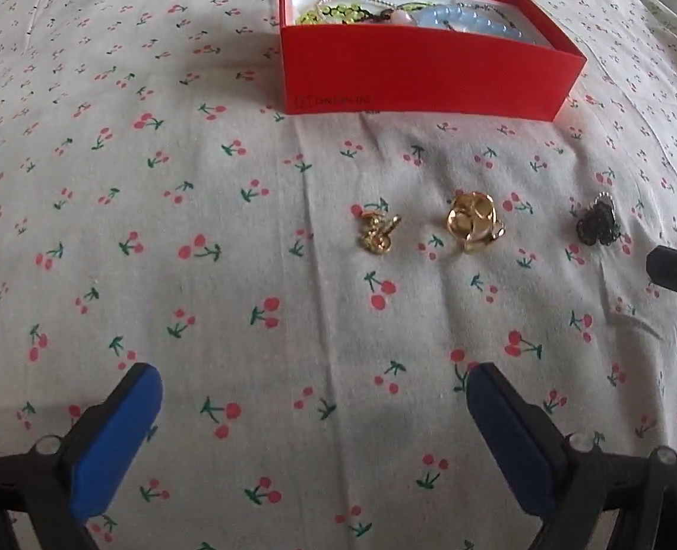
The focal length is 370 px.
the surface at (x=176, y=128) depth: 16.6 centimetres
the surface at (x=280, y=164) depth: 16.3 centimetres
the surface at (x=364, y=17) depth: 17.2 centimetres
the surface at (x=104, y=278) depth: 13.5 centimetres
the surface at (x=501, y=2) depth: 19.2 centimetres
the surface at (x=64, y=231) depth: 14.1 centimetres
range to the surface at (x=578, y=419): 11.9 centimetres
